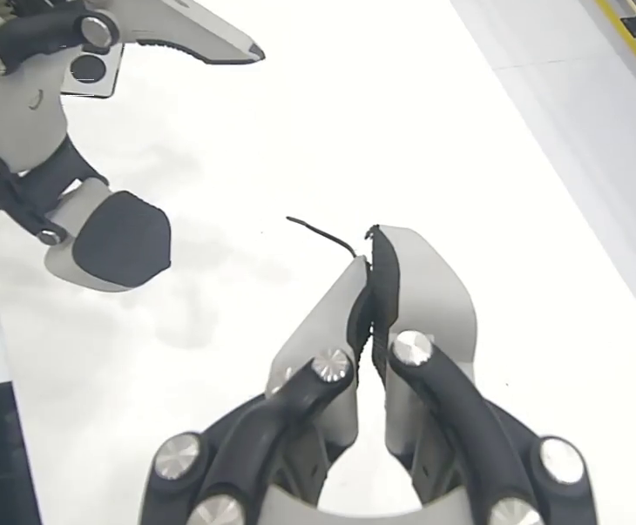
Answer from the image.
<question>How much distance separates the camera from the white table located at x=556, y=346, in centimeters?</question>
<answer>Maybe 37.5 centimeters.</answer>
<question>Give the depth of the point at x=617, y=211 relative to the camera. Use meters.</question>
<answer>Depth: 1.329 meters.</answer>
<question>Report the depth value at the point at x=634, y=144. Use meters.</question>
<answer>1.466 meters from the camera.</answer>
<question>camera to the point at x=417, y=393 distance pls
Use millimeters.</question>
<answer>Estimated at 82 millimeters.</answer>
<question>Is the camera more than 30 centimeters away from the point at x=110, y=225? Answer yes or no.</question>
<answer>no</answer>
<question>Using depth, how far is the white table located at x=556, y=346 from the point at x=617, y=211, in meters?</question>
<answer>It's about 1.344 meters.</answer>
